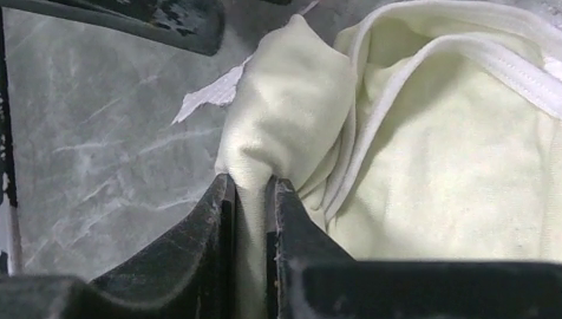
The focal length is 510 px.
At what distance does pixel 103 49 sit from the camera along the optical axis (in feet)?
0.876

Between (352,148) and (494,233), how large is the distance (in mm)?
48

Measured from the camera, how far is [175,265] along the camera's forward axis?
0.278ft

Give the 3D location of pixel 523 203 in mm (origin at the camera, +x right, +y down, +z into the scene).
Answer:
(61, 11, 130)

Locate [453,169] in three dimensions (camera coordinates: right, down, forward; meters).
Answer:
(0.048, 0.003, 0.142)

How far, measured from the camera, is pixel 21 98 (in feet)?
0.971

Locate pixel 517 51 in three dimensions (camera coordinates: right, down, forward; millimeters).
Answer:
(67, -31, 143)

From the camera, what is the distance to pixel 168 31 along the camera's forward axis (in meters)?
0.126

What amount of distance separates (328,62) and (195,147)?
0.081 m

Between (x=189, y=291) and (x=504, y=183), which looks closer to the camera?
(x=189, y=291)

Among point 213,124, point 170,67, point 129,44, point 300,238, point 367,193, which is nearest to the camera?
point 300,238

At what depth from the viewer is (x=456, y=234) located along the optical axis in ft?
0.449

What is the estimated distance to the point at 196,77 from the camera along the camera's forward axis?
22.0 cm

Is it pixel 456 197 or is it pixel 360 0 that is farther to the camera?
pixel 360 0

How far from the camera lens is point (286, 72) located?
14.3 cm

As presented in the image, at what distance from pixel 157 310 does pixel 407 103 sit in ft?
0.399

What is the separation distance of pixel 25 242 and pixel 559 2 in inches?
9.58

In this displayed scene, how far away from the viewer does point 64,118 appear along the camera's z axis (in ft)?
0.869

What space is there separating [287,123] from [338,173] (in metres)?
0.028

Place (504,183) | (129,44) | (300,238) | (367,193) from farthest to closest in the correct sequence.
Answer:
(129,44)
(367,193)
(504,183)
(300,238)

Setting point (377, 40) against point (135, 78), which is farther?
point (135, 78)

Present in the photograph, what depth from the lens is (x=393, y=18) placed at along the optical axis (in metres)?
0.151

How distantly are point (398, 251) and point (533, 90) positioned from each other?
2.20 inches
